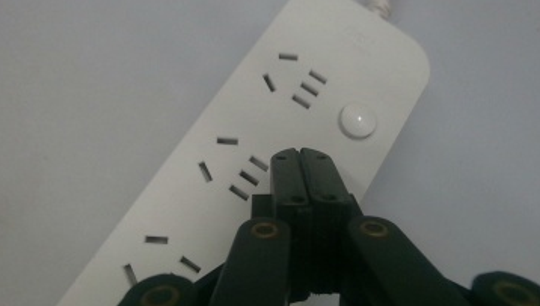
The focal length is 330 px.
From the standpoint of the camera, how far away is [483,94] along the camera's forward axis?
0.173 meters

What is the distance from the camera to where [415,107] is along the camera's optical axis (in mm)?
167

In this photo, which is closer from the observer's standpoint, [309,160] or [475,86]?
[309,160]

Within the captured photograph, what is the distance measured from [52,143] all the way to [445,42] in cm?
20.2

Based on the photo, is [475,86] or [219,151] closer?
[219,151]

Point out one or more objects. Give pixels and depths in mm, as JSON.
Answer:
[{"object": "round white button", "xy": [358, 119], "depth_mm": 126}, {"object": "strip", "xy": [245, 148], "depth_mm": 121}]

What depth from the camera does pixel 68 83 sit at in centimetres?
15.0

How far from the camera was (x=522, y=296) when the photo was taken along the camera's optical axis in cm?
5.4

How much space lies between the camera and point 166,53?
159mm

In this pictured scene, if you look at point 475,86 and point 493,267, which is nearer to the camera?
point 493,267

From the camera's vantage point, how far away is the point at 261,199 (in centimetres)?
8.8

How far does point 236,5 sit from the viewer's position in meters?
0.169

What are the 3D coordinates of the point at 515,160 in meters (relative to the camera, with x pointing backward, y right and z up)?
(-0.166, 0.123, -0.004)

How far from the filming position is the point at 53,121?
0.145 m

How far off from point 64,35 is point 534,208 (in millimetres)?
243

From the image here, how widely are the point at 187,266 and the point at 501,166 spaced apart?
156 mm

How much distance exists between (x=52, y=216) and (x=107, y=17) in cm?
9.8

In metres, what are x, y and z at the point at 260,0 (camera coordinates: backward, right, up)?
(-0.171, -0.005, 0.080)
